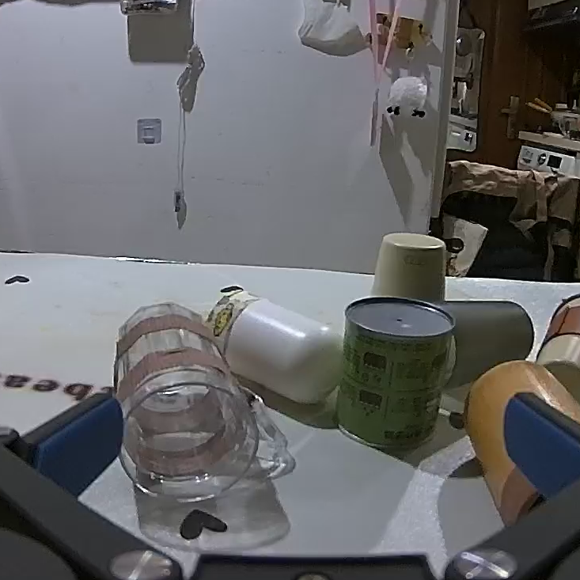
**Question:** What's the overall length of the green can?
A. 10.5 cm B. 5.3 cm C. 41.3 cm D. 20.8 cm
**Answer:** A

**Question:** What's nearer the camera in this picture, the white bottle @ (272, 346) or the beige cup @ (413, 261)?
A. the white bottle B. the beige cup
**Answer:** A

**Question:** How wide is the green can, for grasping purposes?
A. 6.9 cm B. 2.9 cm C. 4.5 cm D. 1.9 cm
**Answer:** A

